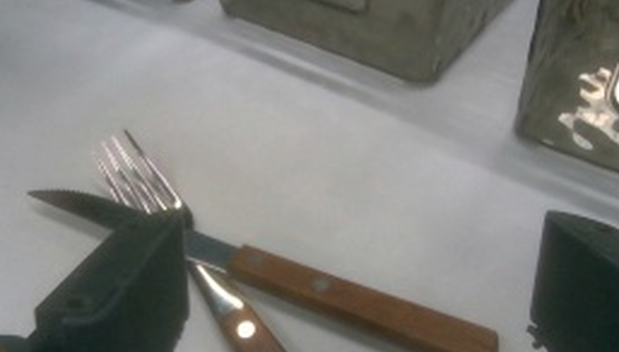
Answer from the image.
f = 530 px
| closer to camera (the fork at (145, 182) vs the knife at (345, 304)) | The knife |
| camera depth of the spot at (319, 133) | 0.25 metres |
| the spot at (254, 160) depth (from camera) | 0.25 metres |
